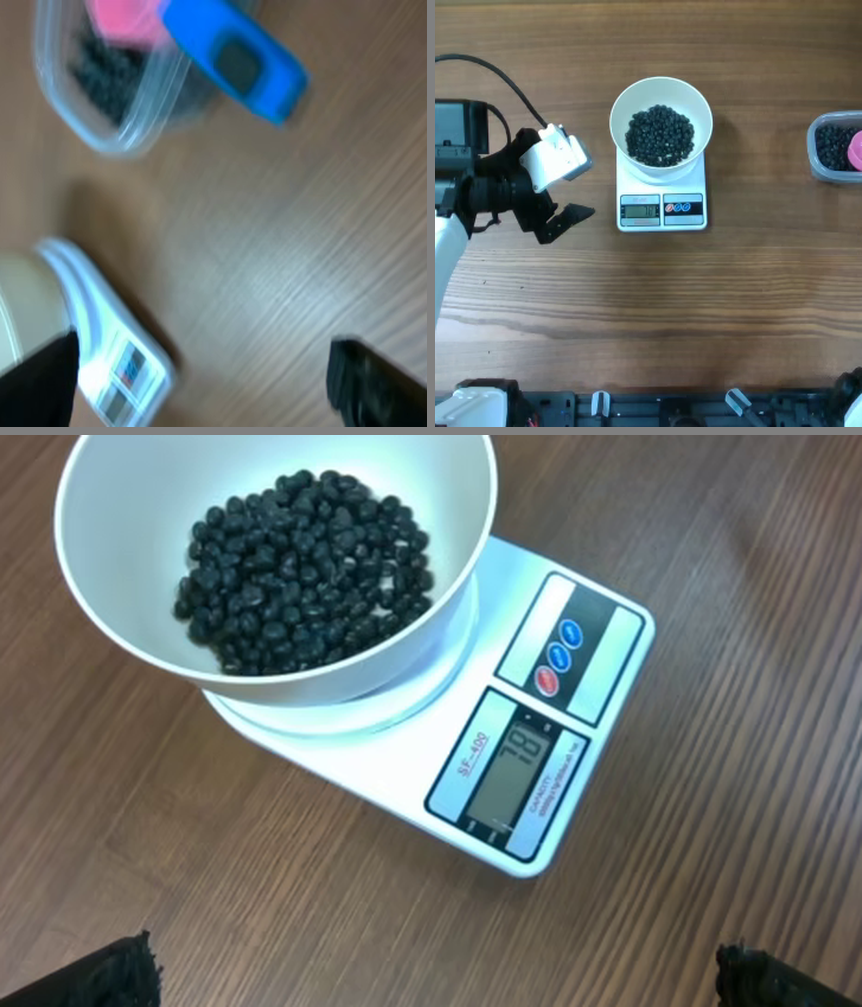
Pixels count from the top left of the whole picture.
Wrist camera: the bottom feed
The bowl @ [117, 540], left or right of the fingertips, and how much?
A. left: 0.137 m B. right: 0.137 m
A.

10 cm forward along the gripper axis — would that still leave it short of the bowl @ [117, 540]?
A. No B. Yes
B.

